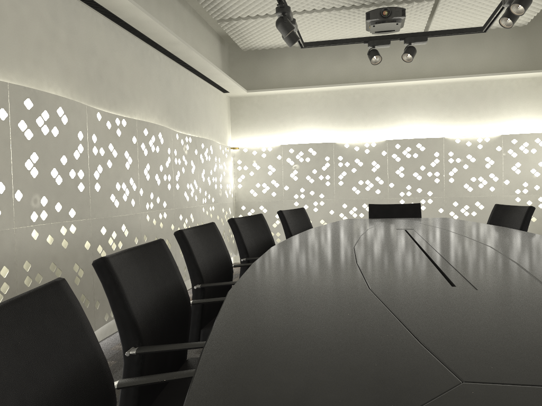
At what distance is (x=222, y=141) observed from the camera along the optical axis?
17.6 feet

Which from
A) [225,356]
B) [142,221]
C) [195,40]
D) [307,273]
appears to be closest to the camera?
[225,356]

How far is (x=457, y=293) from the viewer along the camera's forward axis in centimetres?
107

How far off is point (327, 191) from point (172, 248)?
2.21 m

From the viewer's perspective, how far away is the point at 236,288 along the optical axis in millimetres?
1189

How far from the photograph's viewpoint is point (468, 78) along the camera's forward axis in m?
5.01

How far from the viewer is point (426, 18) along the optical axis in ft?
14.7

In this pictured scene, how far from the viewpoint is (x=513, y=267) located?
1381 mm

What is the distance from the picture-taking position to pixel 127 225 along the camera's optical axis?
121 inches

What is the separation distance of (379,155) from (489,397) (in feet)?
16.0

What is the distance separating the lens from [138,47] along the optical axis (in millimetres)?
3437

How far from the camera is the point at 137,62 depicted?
3.42 meters

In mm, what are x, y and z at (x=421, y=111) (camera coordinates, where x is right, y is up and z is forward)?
(1689, 1033, 5282)

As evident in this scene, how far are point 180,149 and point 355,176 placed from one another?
215cm

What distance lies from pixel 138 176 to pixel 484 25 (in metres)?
2.79

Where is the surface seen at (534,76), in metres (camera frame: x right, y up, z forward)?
(2.80, 1.35, 4.99)

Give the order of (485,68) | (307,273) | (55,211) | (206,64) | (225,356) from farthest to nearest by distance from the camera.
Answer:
(485,68), (206,64), (55,211), (307,273), (225,356)

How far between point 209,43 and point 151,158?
82.6 inches

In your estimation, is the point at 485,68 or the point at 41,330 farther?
the point at 485,68

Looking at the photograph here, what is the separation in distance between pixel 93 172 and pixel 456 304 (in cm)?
229

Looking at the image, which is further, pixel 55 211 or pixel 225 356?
pixel 55 211

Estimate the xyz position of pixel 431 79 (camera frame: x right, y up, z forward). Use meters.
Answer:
(1.72, 1.33, 5.02)

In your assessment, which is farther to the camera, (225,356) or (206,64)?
(206,64)
